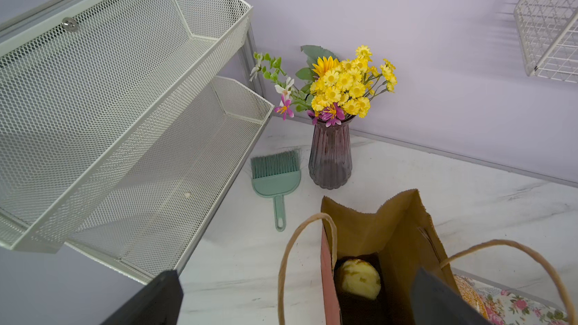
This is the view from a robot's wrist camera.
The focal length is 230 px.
how much further does the gripper need to advance to be level with the paper bag seen at (x=396, y=232)
Answer in a sentence.
The fingertips would come level with the paper bag seen at (x=396, y=232) after a forward move of 6.5 inches.
right of the claw: the paper bag seen at (x=396, y=232)? Answer yes or no.
Yes.
